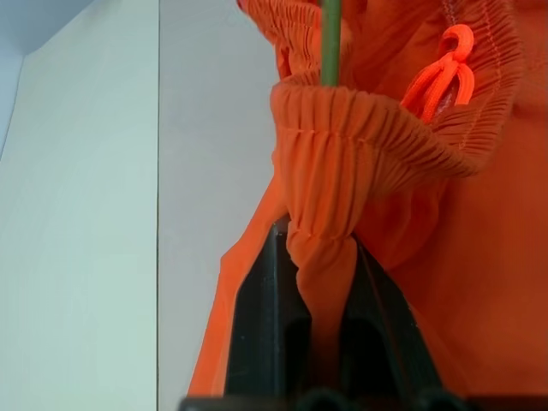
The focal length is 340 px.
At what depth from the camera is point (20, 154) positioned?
1.836 ft

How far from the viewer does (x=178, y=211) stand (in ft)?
1.032

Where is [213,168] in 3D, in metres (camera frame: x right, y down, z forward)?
(-0.054, -0.035, 0.306)

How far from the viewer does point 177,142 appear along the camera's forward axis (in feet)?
1.138

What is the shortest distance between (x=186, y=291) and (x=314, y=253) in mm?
240

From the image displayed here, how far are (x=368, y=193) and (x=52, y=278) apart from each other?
445 millimetres

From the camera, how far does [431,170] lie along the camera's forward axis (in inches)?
2.66

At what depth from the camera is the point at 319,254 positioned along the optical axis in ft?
0.198

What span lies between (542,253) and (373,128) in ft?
0.410

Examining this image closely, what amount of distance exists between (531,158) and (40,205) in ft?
1.792

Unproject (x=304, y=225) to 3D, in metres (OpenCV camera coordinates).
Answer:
(0.005, 0.003, 0.061)

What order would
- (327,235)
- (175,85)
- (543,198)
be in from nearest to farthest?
(327,235), (543,198), (175,85)

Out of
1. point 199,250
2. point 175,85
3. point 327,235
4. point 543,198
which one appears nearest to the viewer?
point 327,235

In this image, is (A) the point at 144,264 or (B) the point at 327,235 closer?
(B) the point at 327,235

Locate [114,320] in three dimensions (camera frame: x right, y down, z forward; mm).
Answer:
(-150, 108, 316)

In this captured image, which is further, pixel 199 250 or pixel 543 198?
pixel 199 250

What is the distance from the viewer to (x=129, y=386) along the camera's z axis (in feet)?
0.922

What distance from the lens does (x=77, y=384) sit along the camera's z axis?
1.040 ft

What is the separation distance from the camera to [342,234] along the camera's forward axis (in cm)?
6.0

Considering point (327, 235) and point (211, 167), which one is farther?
point (211, 167)

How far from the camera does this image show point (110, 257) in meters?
0.349

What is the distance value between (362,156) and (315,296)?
26 millimetres

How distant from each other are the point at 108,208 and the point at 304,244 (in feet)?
1.217
